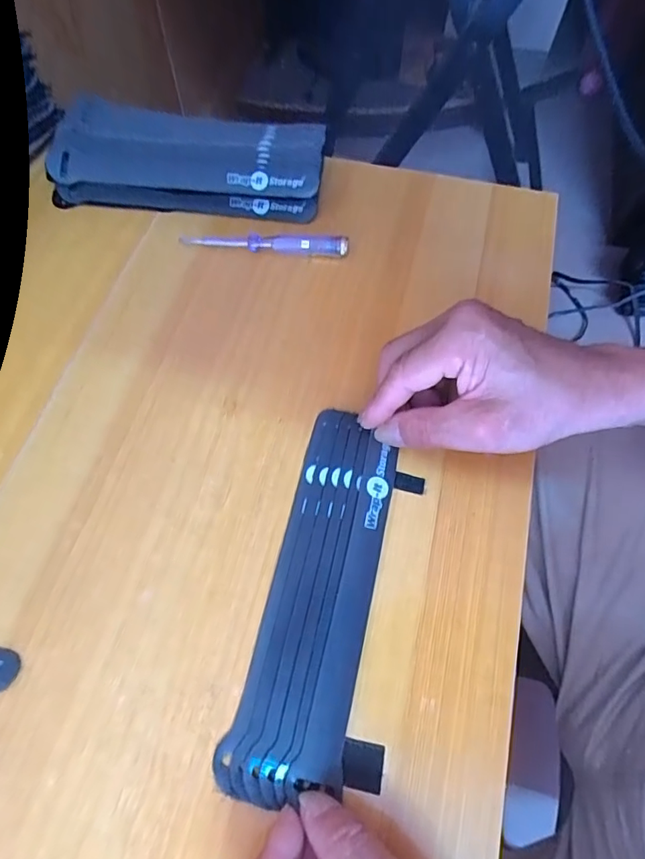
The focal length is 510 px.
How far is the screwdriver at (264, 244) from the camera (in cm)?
36.7
